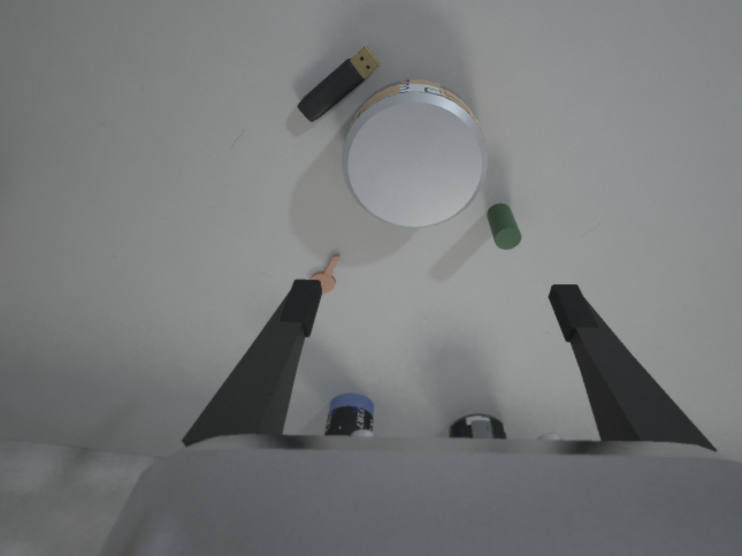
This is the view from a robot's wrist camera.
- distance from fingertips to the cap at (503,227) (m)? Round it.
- approx 0.13 m
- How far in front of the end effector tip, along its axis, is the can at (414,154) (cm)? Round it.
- 10 cm more.
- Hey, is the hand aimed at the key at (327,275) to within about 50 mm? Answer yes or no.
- no
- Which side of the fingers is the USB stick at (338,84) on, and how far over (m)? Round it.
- 0.05 m to the left, roughly.
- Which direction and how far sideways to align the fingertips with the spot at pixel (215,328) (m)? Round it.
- Roughly 0.19 m to the left for the spot at pixel (215,328).
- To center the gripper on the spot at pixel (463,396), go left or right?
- From what I can see, right.
